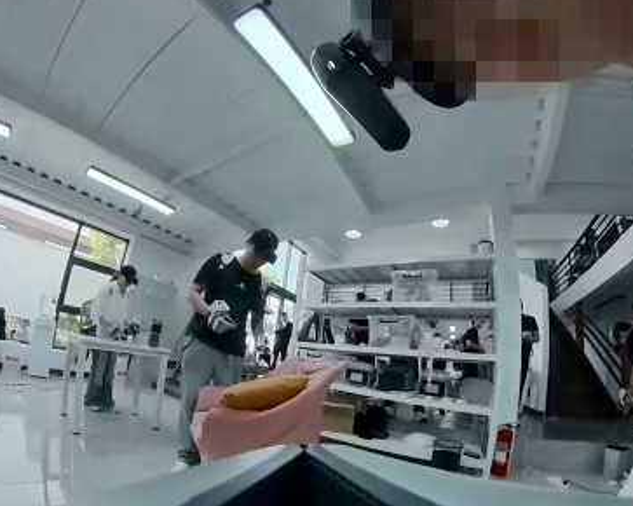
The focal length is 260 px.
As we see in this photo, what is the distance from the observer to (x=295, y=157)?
9.417ft

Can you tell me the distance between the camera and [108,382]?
2.09m

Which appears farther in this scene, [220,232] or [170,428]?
[220,232]

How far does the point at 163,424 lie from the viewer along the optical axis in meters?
1.93

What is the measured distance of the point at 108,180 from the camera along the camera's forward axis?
2.61 metres

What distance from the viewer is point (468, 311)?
2.13 m

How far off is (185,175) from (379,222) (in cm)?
243.7

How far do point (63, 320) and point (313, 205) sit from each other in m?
4.46

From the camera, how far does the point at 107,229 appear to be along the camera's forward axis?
13.289 feet

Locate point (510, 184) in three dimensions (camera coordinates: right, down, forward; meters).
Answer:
(2.156, -0.857, 2.673)

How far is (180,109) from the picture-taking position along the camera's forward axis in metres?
2.25

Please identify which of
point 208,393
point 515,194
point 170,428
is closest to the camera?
point 208,393

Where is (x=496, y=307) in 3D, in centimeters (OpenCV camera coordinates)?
(147.8, 38.8, 191.2)

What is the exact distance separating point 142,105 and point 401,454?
3904 mm

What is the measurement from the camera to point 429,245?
699.8 centimetres

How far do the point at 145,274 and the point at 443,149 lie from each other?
505.2 cm

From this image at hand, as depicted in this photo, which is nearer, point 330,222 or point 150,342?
point 150,342

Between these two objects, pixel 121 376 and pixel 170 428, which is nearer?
pixel 170 428

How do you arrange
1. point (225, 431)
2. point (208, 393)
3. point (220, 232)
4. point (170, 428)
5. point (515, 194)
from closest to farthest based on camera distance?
point (225, 431)
point (208, 393)
point (170, 428)
point (515, 194)
point (220, 232)

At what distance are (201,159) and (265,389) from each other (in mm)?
2805

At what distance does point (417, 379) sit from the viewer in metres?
2.14

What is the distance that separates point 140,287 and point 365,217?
374.2 centimetres

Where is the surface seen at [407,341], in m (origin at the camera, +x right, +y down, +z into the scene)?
(0.810, 0.749, 2.163)
